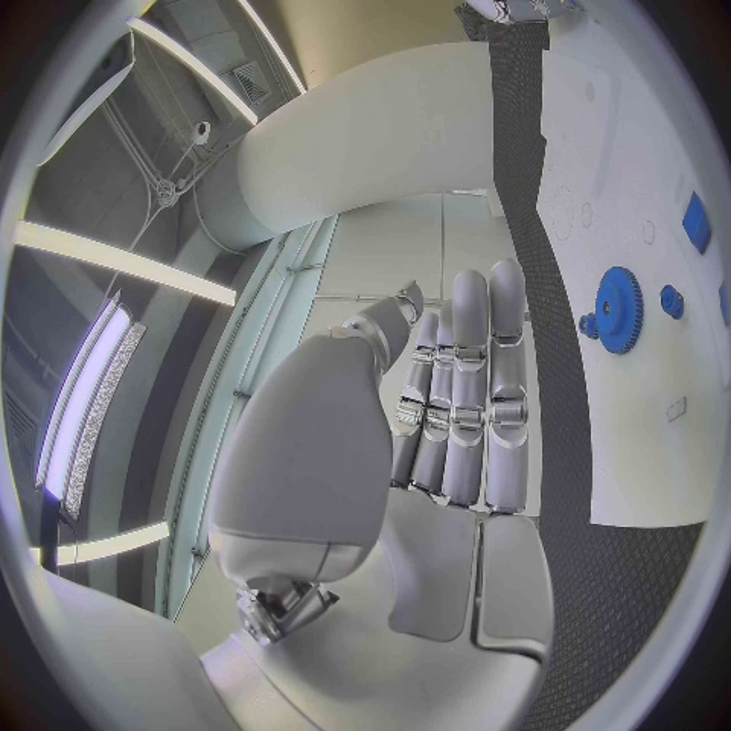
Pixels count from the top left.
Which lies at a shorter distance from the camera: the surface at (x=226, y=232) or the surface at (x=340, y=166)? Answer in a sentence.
The surface at (x=340, y=166) sits closer.

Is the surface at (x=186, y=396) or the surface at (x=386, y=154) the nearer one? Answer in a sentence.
It looks like the surface at (x=386, y=154) is nearer.

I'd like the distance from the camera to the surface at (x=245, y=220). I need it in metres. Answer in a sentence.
It's about 1.38 m away.

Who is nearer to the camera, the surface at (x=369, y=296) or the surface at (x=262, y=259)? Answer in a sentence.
The surface at (x=369, y=296) is the nearer one.

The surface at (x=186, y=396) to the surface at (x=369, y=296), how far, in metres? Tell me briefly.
~1.66 m

